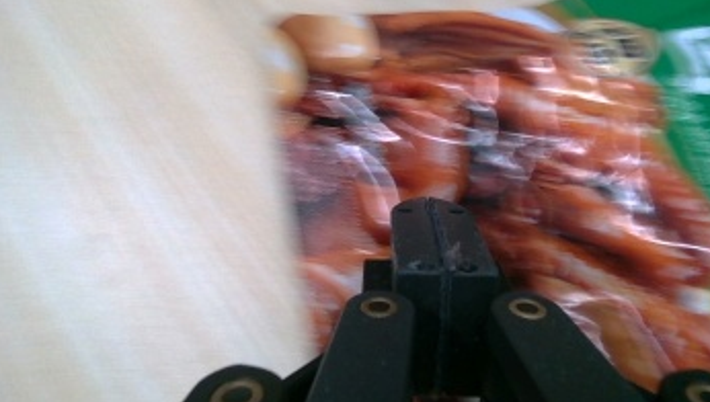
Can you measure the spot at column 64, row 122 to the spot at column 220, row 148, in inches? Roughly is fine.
About 2 in.

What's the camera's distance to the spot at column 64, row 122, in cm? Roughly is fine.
About 13 cm.

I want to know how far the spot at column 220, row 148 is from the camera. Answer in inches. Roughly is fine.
About 5 in.

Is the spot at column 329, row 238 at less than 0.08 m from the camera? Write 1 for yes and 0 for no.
0

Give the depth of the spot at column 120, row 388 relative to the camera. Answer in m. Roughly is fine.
About 0.11 m.

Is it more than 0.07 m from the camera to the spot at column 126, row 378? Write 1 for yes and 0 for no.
1

